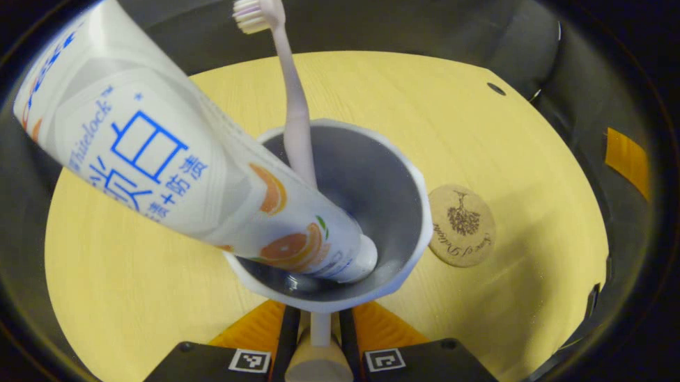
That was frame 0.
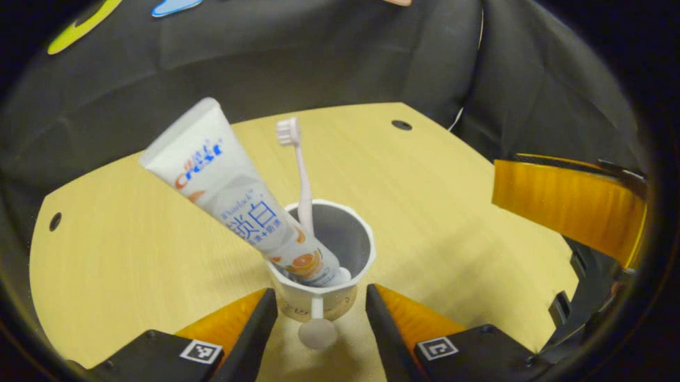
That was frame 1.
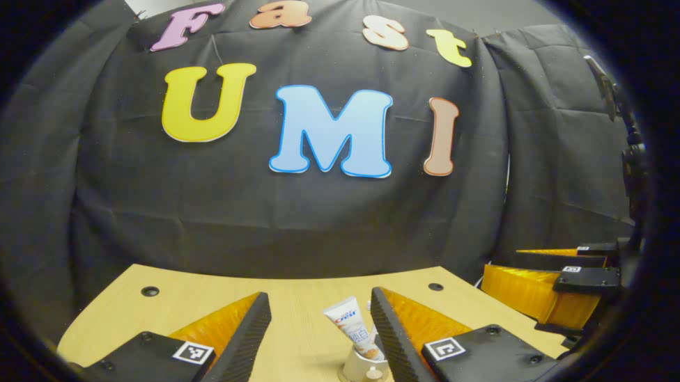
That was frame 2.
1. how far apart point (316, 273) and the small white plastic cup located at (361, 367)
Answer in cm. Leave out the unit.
46.6
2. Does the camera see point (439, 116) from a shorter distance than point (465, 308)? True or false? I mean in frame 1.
false
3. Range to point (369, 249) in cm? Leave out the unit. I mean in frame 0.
11.1
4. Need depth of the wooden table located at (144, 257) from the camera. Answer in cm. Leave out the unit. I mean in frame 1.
20.2
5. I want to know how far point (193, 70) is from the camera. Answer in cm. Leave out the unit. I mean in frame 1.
33.0
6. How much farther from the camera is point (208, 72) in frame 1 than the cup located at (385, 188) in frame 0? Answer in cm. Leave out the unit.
24.7
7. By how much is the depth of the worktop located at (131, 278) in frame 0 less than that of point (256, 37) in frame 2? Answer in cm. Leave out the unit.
44.4
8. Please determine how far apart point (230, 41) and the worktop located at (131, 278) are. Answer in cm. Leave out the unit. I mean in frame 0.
50.0
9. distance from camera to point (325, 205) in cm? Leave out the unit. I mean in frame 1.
16.1
